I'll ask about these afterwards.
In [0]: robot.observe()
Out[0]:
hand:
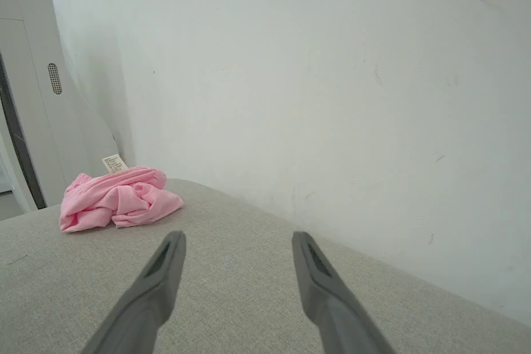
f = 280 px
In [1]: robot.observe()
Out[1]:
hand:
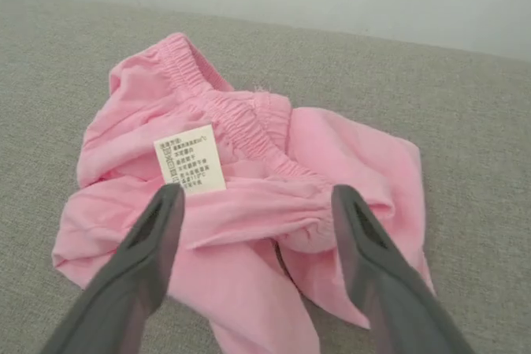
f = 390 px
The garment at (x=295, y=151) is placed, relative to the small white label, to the right in this shot.
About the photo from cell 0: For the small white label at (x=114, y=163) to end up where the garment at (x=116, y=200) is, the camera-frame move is 1 centimeter right, 5 centimeters down and 1 centimeter back.
